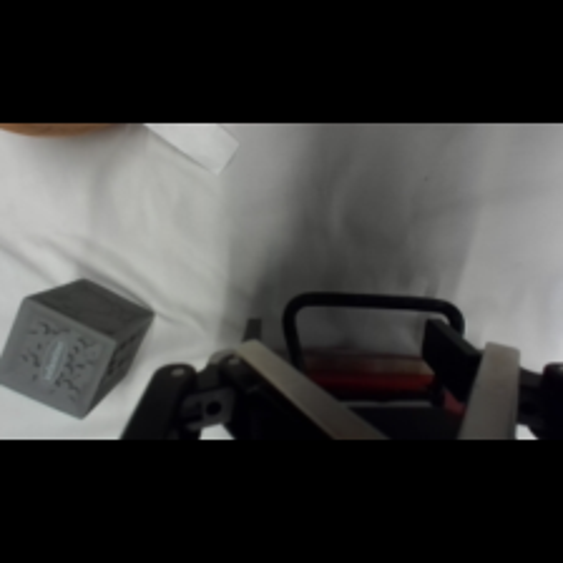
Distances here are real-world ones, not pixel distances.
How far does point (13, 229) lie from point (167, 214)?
105 millimetres

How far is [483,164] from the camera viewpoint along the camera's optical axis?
0.653 feet

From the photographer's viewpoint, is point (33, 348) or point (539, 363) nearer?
point (33, 348)

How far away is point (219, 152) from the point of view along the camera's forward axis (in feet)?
0.639

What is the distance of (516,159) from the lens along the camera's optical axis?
198mm

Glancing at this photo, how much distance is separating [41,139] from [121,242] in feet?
0.262

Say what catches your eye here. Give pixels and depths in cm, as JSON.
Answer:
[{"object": "drawer", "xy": [370, 375], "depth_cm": 20.9}]

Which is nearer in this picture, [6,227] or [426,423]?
[426,423]

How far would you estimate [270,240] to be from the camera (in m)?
0.209

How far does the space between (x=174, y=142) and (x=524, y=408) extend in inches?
8.37

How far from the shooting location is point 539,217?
0.675 feet

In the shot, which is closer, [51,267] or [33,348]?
[33,348]

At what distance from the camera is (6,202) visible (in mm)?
203

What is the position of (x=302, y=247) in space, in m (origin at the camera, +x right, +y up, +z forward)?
(0.014, 0.026, 0.210)

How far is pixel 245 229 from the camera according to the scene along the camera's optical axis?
207 mm

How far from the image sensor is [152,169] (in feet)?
0.654

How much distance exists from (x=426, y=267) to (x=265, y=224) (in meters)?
0.116

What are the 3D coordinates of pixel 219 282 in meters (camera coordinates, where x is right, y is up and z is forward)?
(-0.044, 0.002, 0.214)
